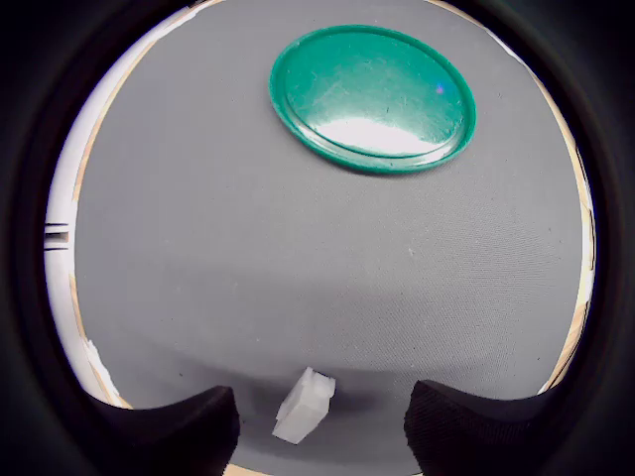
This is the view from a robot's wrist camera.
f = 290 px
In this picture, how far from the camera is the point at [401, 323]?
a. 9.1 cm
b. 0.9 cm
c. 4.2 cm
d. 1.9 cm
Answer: a
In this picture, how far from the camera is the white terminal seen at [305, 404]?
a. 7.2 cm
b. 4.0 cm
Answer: a
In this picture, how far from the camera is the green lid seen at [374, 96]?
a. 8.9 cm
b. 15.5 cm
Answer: a
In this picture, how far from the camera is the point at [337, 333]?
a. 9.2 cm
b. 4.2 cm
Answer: a
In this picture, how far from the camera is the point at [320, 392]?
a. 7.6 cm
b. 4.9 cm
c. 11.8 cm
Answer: a
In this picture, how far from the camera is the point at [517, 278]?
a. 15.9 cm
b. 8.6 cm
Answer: b
